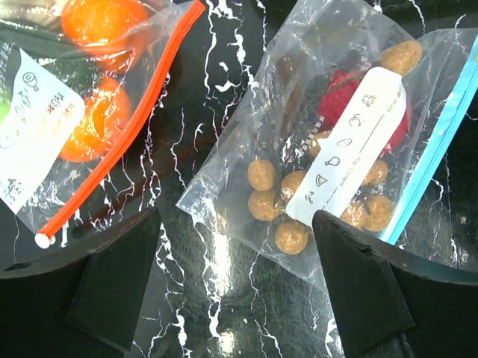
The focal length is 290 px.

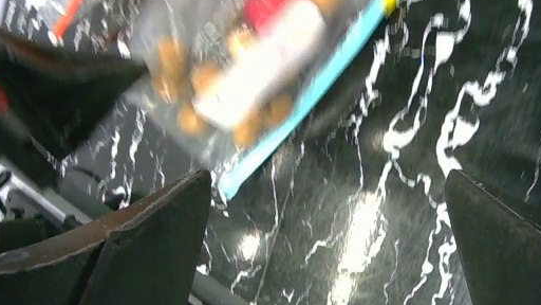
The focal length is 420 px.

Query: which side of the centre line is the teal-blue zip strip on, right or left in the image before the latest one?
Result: right
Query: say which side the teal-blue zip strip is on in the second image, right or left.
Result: right
